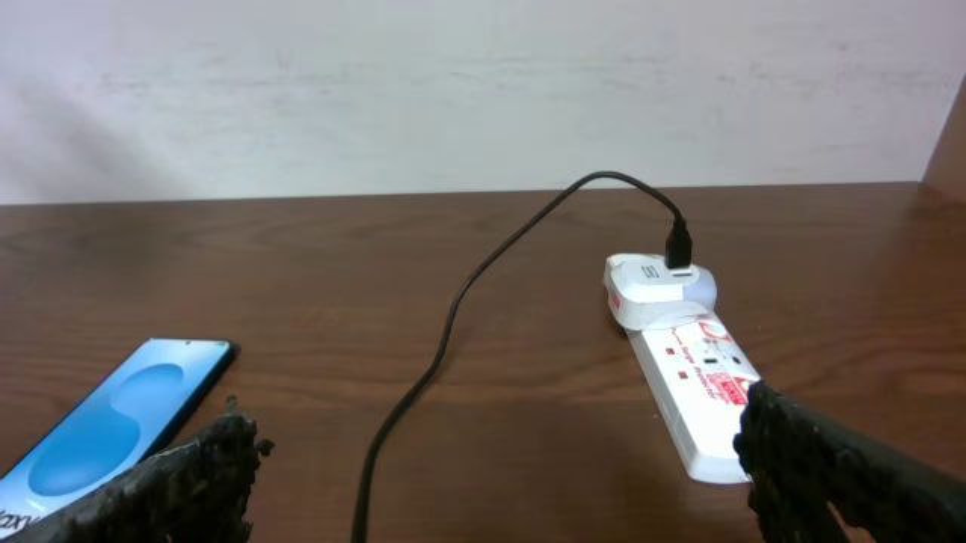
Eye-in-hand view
Operator: Identify whether the black plug is left or right of the gripper in the image.
[A] left
[B] right
Robot: B
Operator: How far is the black plug beyond where the jaws currently end, along the gripper axis?
[A] 12.3 cm
[B] 23.7 cm
[C] 3.3 cm
[D] 6.4 cm
Robot: B
Operator: Exercise: find the lateral displacement from the fingertips to the phone.
[A] 22.0 cm to the right
[B] 22.0 cm to the left
Robot: B
Operator: How much more must the gripper move forward for its fingers to be level with the phone?
[A] 16.1 cm
[B] 10.6 cm
Robot: A
